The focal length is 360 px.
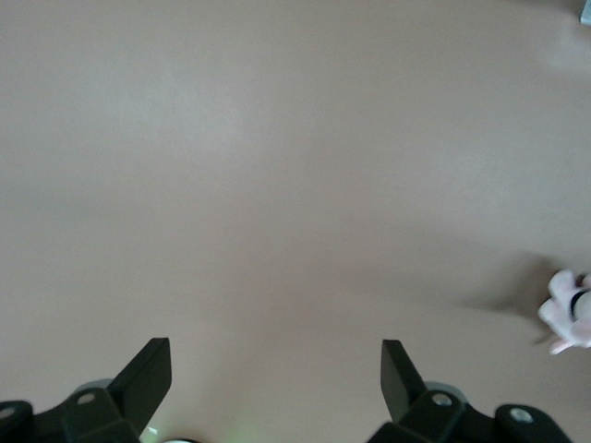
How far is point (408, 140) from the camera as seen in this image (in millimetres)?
598

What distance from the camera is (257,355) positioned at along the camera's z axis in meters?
0.669

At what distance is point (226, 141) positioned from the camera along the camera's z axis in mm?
604

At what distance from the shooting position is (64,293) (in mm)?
657

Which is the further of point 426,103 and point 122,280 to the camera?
point 122,280

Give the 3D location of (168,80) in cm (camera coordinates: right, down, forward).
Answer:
(-21.5, -24.0, 58.9)

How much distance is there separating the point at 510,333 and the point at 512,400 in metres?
0.136

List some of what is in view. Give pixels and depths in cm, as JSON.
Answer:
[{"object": "pale plush", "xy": [568, 314], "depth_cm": 58.3}]

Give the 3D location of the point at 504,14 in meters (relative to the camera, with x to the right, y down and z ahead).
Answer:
(0.326, -0.334, 0.561)

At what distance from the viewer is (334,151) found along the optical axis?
60.3 centimetres

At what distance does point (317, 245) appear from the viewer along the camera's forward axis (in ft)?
2.071

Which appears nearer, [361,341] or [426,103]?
[426,103]

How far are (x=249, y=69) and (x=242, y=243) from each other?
0.291 m

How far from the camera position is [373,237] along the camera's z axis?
0.627 metres

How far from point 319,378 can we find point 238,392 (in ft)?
0.514

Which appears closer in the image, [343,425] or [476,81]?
[476,81]

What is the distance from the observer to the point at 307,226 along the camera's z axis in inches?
24.64

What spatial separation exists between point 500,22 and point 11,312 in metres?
0.990
